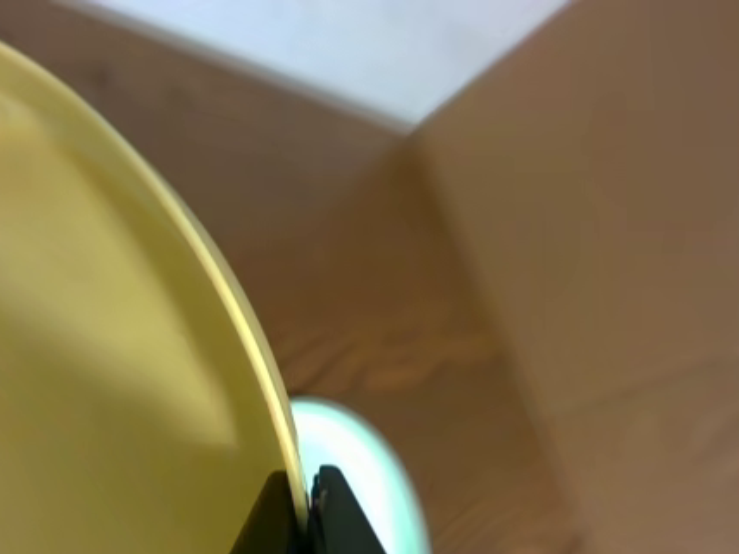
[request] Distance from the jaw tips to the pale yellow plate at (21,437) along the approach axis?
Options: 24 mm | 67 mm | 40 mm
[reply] 24 mm
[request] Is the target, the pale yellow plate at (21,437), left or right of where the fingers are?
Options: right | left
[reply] left
